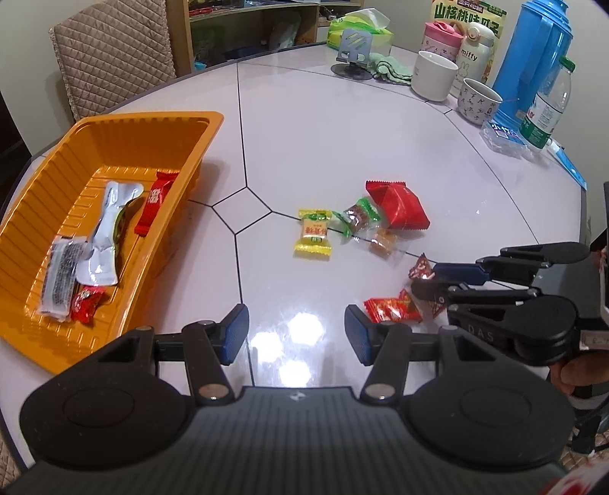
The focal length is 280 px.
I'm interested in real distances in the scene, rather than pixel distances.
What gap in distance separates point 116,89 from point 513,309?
1174 mm

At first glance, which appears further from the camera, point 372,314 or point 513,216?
point 513,216

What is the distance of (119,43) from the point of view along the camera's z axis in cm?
65.8

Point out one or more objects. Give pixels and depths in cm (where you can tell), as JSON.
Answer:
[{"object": "yellow candy", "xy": [313, 236], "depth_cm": 24.9}, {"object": "padded chair", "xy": [114, 53], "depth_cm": 67.4}, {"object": "green-wrapped candy", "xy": [358, 217], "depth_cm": 26.0}, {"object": "orange tray", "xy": [34, 198]}, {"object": "clear-wrapped candy", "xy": [383, 244]}, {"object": "blue thermos", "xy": [533, 65]}]

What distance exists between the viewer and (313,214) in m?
0.265

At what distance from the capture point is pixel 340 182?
309 mm

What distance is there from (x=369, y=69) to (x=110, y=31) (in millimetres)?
875

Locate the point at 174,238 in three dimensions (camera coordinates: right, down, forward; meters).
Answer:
(-0.118, -0.002, 0.255)

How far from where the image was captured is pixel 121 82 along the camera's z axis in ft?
2.510

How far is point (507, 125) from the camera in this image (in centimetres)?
44.8

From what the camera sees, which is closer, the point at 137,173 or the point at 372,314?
the point at 372,314

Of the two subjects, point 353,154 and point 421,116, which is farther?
point 421,116

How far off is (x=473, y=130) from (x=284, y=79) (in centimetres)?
36.3

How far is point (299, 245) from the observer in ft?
0.820

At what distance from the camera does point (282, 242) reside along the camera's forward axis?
26.0 centimetres

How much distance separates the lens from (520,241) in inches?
11.16

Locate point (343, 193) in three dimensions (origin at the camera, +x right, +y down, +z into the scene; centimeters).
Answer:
(4.9, -5.0, 30.0)

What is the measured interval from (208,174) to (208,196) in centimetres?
3.4
